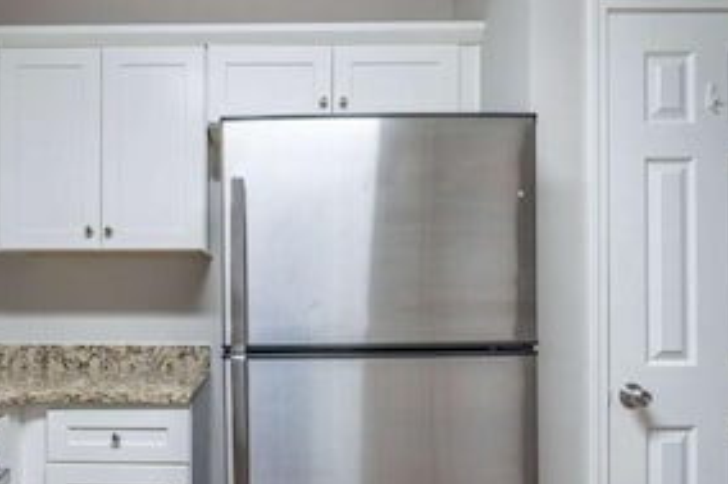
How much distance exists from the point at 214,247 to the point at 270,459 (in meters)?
1.18

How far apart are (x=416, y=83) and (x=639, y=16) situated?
0.72 metres

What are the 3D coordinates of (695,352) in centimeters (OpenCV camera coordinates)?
(93, 33, 224)

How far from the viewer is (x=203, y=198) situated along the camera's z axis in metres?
2.62

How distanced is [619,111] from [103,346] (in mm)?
1970

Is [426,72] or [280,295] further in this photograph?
[426,72]

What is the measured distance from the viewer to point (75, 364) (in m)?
2.80

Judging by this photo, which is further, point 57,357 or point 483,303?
point 57,357

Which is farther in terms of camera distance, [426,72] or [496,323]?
[426,72]

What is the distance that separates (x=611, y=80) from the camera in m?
2.32

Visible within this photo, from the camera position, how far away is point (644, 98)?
7.60 ft

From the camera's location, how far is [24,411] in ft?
6.92

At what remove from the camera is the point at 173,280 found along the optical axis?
2.92 meters

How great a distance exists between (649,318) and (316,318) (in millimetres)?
994

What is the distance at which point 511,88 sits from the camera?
246cm

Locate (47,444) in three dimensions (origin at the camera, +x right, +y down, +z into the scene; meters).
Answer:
(-0.96, 0.61, 2.11)

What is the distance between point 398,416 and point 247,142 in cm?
79

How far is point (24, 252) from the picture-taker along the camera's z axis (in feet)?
8.63

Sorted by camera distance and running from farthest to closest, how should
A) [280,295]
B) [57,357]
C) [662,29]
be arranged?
1. [57,357]
2. [662,29]
3. [280,295]

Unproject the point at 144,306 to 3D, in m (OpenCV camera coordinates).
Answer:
(-0.88, 0.26, 2.89)

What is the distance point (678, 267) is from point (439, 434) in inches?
34.7

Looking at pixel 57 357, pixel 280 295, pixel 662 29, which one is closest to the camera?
pixel 280 295

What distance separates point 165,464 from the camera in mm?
2139
